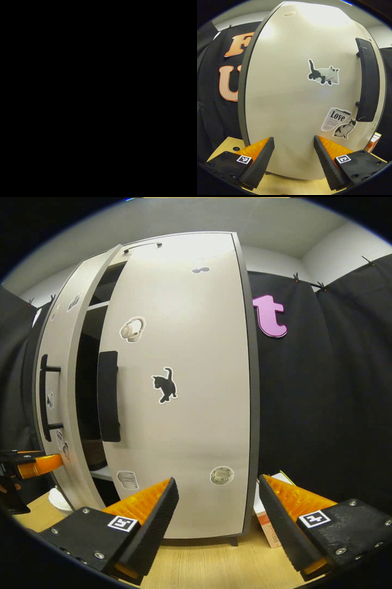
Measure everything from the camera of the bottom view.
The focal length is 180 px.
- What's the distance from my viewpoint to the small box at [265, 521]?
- approx. 27.1 centimeters
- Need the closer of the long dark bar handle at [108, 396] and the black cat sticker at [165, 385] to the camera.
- the long dark bar handle
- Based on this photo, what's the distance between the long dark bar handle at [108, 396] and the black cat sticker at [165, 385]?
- approx. 9.4 centimeters
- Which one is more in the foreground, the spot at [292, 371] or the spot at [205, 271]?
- the spot at [205, 271]
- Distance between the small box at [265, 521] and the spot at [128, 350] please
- approx. 49.8 centimeters
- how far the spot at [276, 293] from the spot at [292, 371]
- approx. 55.5 centimeters
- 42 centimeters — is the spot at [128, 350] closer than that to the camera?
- yes
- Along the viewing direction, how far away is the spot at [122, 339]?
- approx. 28.5 centimeters
